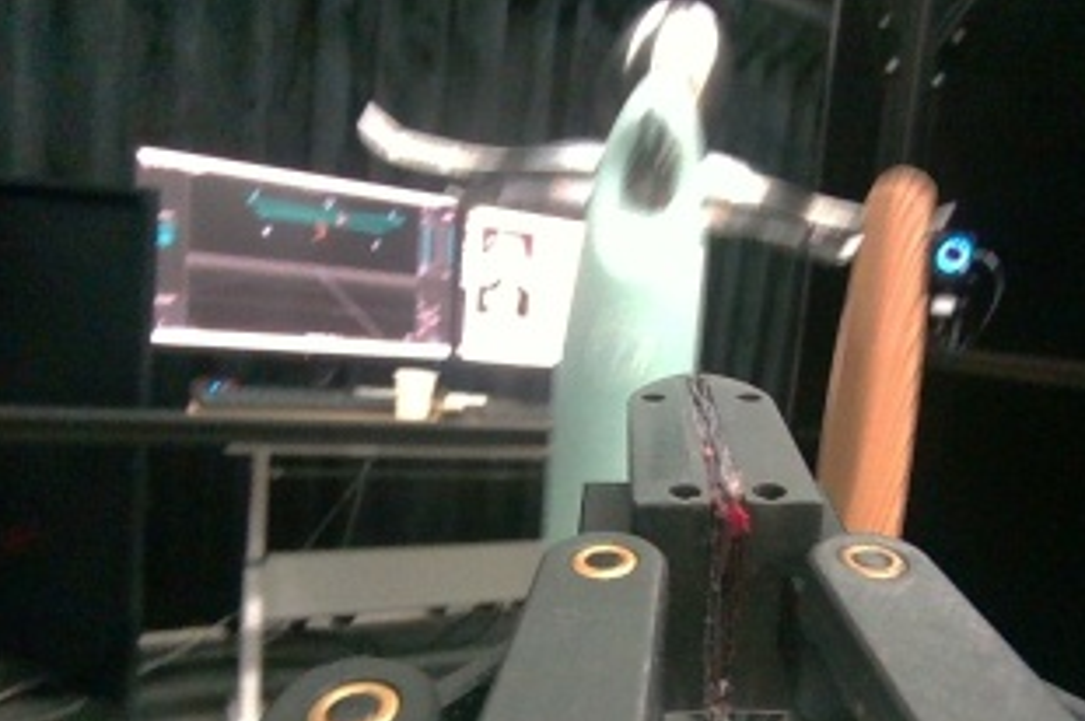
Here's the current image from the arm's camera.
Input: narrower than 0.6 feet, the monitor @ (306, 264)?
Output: nope
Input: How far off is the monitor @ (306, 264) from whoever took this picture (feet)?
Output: 4.8
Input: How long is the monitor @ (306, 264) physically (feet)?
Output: 1.7
